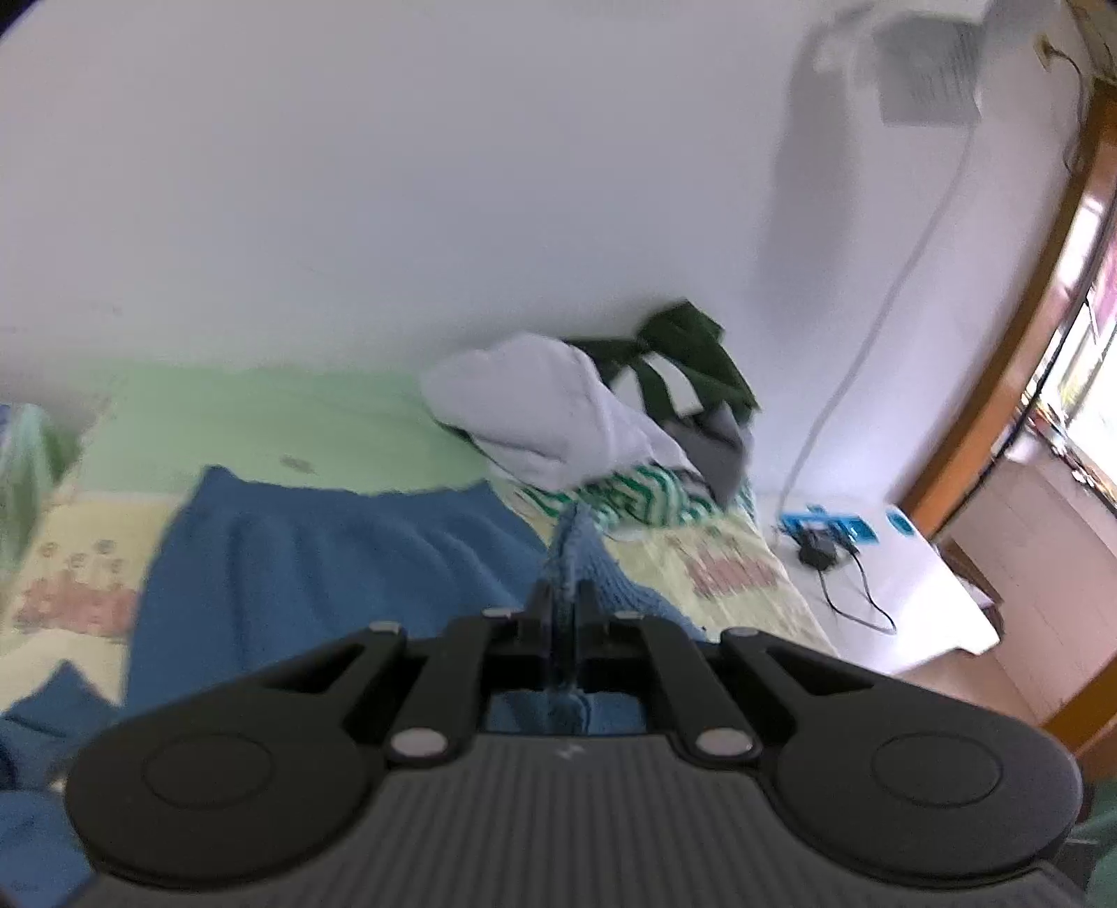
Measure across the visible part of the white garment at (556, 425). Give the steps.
True span ≈ 13.7 cm
Edges: (517, 479), (596, 371)
Apparent span = √((596 − 517)² + (479 − 371)²) = 134 px
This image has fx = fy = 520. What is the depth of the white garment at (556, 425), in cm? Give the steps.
Distance = focal length × true span / apparent span = 520 × 13.7 / 134 = 53.2 cm
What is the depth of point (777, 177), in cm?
59.7
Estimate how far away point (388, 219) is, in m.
0.504
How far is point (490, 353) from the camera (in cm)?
52.9
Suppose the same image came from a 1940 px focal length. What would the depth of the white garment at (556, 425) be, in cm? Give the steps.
Distance = focal length × true span / apparent span = 1940 × 13.7 / 134 = 198.3 cm
